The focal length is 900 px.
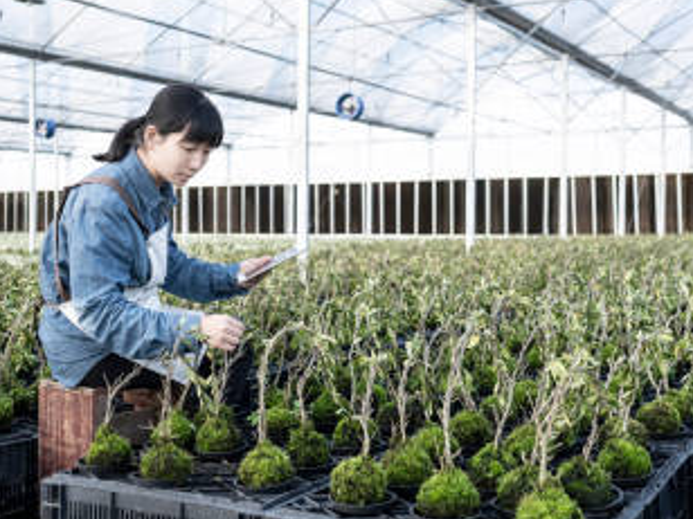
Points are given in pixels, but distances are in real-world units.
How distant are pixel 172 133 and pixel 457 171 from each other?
36565 mm

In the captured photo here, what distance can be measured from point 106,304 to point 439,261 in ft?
25.6

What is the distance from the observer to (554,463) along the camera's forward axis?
3591mm

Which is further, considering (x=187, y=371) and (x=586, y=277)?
(x=586, y=277)

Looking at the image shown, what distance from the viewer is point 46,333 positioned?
140 inches

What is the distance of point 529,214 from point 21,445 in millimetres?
35644

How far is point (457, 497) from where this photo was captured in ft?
9.54

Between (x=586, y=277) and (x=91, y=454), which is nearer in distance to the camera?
(x=91, y=454)

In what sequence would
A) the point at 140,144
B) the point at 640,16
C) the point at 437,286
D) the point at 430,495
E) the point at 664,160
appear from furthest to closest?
the point at 664,160, the point at 640,16, the point at 437,286, the point at 140,144, the point at 430,495

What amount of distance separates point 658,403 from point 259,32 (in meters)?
19.4

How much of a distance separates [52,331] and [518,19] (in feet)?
61.6

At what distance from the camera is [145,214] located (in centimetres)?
344

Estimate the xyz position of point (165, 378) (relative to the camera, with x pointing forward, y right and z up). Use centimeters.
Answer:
(348, -69, -45)

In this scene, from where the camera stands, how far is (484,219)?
131 feet

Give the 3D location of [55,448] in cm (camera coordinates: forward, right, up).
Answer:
(370, -118, -76)

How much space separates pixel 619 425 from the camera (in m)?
3.58

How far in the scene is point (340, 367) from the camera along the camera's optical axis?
4.87 meters

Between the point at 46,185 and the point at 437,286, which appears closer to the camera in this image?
the point at 437,286

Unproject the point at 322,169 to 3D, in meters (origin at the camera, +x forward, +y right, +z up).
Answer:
(41.78, -1.09, 4.18)

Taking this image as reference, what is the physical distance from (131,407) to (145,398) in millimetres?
107

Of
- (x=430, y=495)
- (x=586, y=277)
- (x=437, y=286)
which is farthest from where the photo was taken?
(x=586, y=277)

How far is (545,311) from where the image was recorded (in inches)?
195

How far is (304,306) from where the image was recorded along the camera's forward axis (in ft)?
19.5
